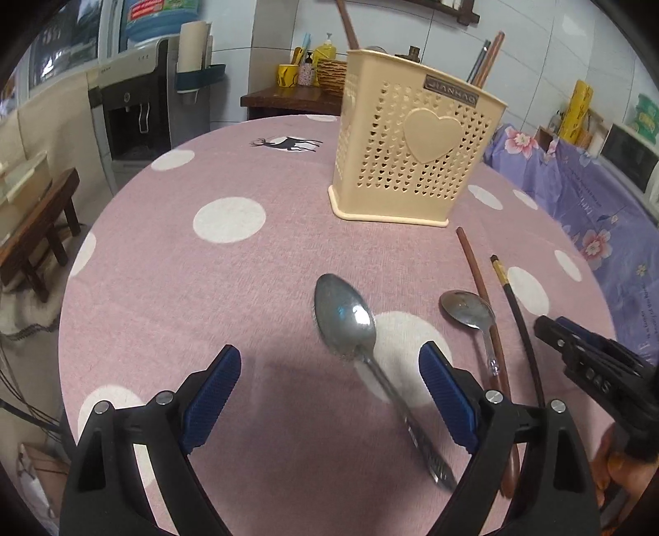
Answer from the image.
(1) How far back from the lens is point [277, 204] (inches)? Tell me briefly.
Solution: In this image, the depth of point [277, 204] is roughly 9.3 inches.
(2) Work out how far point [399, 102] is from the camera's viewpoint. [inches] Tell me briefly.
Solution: In camera coordinates, point [399, 102] has a depth of 5.8 inches.
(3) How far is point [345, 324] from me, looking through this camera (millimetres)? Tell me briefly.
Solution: The distance between the lens and point [345, 324] is 145 millimetres.
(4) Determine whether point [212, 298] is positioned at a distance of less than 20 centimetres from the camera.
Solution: yep
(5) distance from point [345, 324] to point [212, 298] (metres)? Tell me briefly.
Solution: From point [345, 324] to point [212, 298] it is 0.090 metres.
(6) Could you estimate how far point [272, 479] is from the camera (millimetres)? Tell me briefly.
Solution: The estimated depth of point [272, 479] from the camera is 94 millimetres.
